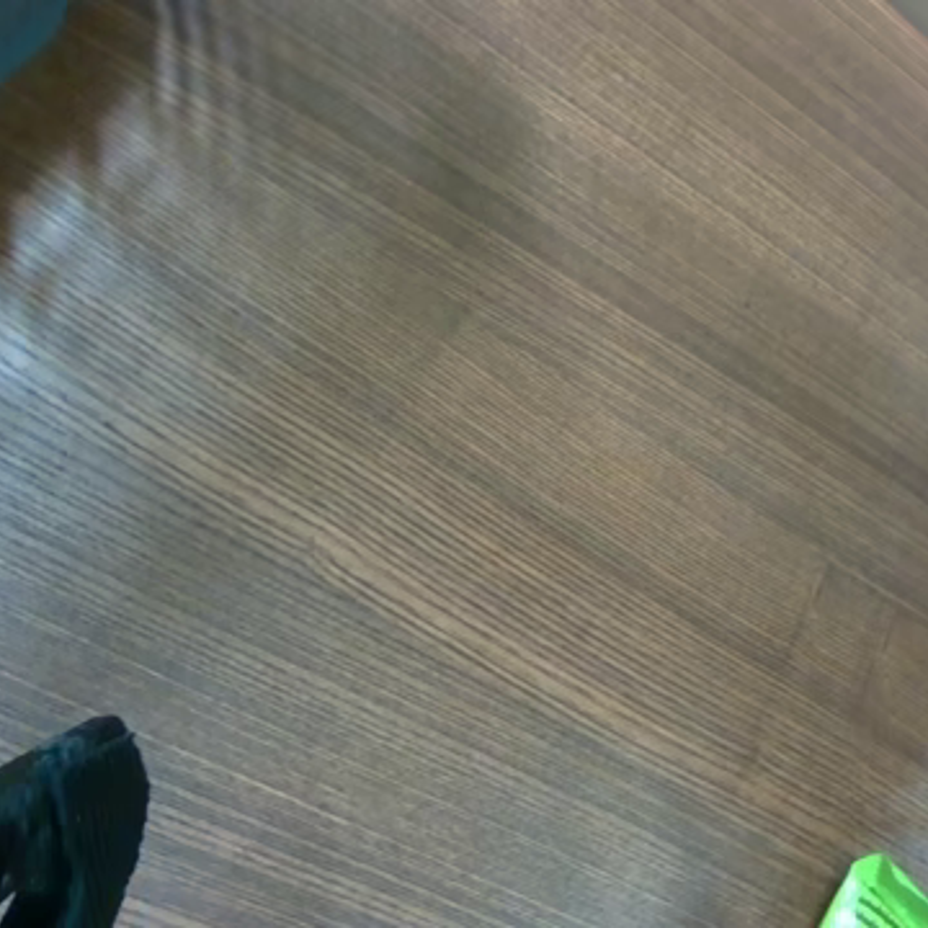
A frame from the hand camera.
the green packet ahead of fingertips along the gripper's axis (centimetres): 11
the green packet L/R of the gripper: right
